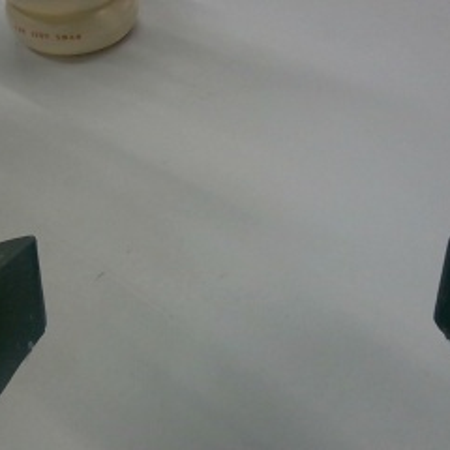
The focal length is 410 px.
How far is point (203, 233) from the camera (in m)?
0.215
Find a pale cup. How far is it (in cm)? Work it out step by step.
Position in the image: (74, 23)
Opposite edges: (12, 28), (134, 28)
Apparent size = 134 - 12 = 122 px
Real size ≈ 9.0 cm
Distance = focal length · real size / apparent size = 410 · 9.0 / 122 = 30.2 cm
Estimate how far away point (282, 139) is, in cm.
25.6
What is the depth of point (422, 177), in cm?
23.6
